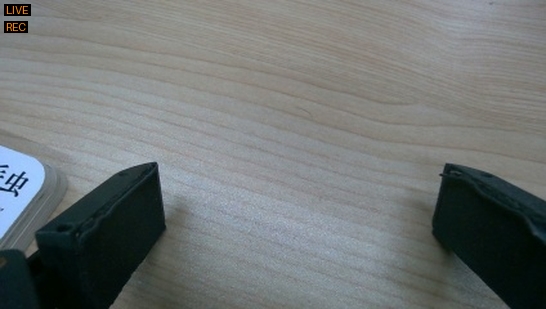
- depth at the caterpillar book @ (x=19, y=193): 8.9cm
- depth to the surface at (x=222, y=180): 10.3cm
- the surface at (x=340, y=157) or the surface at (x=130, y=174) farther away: the surface at (x=340, y=157)
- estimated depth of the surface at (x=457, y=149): 10.7cm
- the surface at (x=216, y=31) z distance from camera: 13.7cm
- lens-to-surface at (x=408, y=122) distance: 11.3cm
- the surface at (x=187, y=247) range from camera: 9.2cm
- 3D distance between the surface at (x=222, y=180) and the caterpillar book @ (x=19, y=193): 6.4cm
